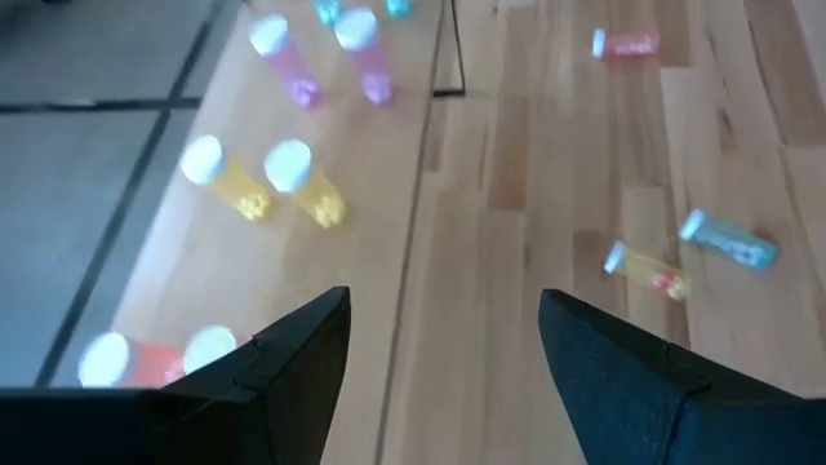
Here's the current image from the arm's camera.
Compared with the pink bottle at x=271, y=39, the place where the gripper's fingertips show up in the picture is lower.
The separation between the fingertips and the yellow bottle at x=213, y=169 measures 19 cm.
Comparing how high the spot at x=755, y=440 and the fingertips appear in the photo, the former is lower.
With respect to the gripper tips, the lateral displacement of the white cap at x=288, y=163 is 8 cm left.
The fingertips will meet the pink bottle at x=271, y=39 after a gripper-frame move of 11 cm left, 8 cm up and 20 cm forward.
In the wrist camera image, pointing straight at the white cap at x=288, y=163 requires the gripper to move up.
